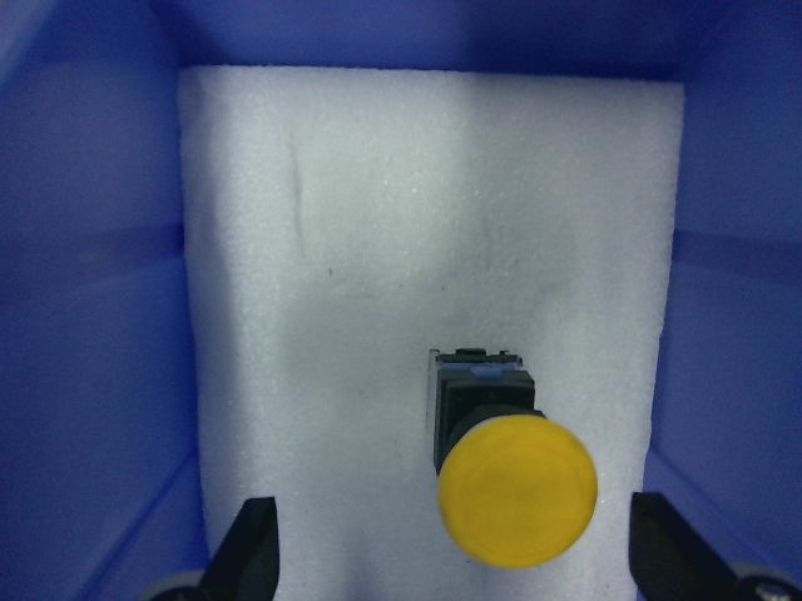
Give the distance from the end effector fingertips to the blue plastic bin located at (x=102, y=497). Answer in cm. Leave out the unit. 9.1
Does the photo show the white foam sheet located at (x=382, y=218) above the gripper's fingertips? yes
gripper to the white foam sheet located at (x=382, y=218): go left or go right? left
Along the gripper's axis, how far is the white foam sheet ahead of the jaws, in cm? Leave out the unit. 5.0
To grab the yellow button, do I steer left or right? right
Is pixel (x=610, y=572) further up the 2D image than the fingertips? no
